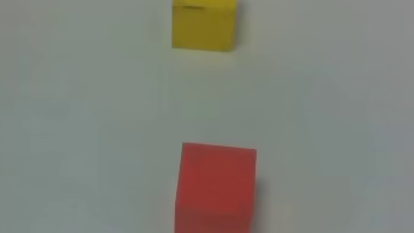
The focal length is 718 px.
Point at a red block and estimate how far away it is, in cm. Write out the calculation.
Position in the image: (214, 194)
Edges: (176, 191), (256, 199)
Size in pixels = sqrt((256 - 176)**2 + (199 - 191)**2) = 80 px
True size ~ 4.1 cm
Depth = focal length * true size / size in pixels = 718 * 4.1 / 80 = 36.8 cm
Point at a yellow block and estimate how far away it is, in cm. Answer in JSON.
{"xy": [205, 6], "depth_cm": 45.1}
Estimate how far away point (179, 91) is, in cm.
46.3
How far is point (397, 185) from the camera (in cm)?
41.7
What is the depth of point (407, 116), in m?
0.447
